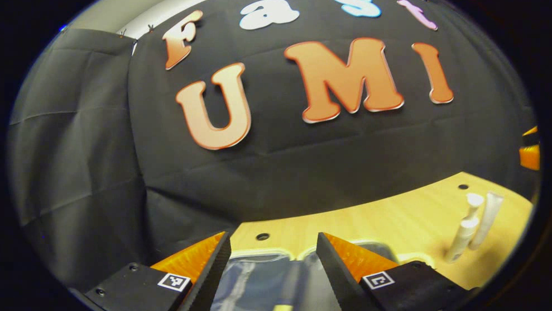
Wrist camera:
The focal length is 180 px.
- For this image, determine the depth of point (238, 184). Roughly is fine.
- 68 centimetres.
- For this image, determine the depth of point (159, 102). Roughly is fine.
- 62 centimetres.
- For this image, determine the depth of point (255, 226). Roughly is fine.
- 70 centimetres.
